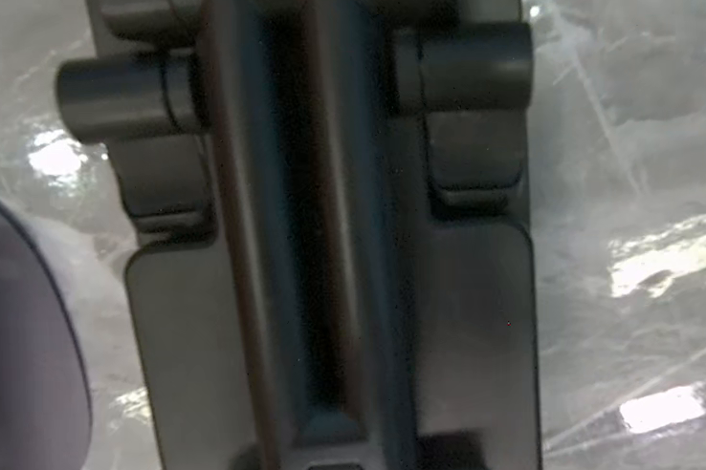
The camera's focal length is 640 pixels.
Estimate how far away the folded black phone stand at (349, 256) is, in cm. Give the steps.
Actual size ≈ 7.0 cm
Opposite edges: (123, 279), (530, 239)
Apparent size = √((530 - 123)² + (279 - 239)²) = 409 px
Depth = focal length · actual size / apparent size = 640 · 7.0 / 409 = 11.0 cm
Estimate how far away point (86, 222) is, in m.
0.126
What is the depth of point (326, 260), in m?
0.103
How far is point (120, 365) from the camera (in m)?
0.136
